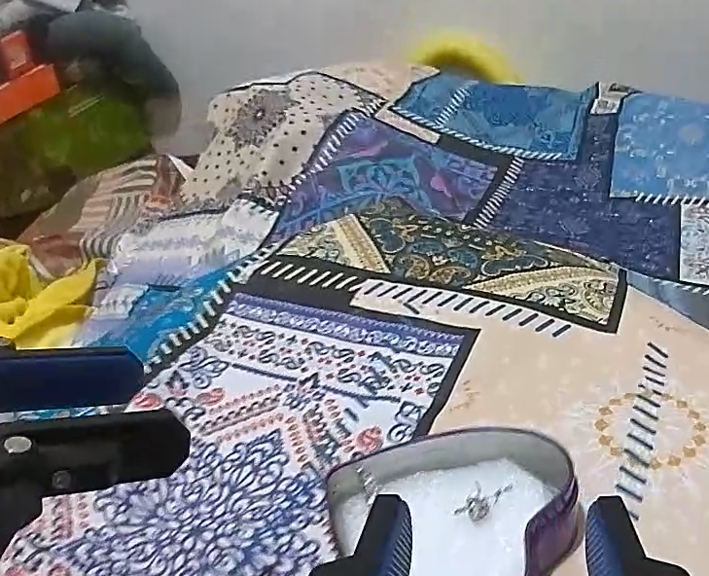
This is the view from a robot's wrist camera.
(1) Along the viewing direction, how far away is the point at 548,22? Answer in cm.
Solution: 129.2 cm
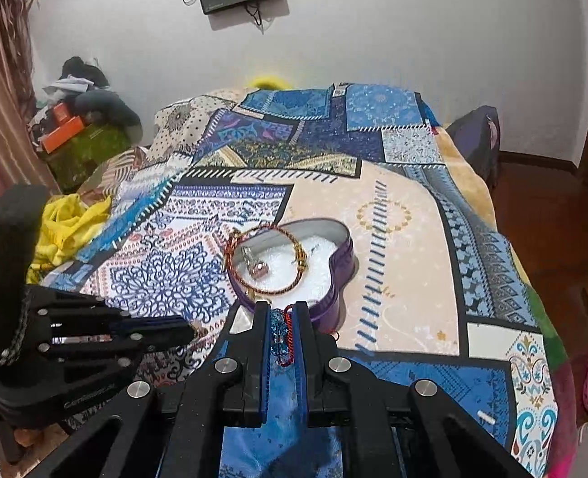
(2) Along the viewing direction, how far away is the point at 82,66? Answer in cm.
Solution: 118.3 cm
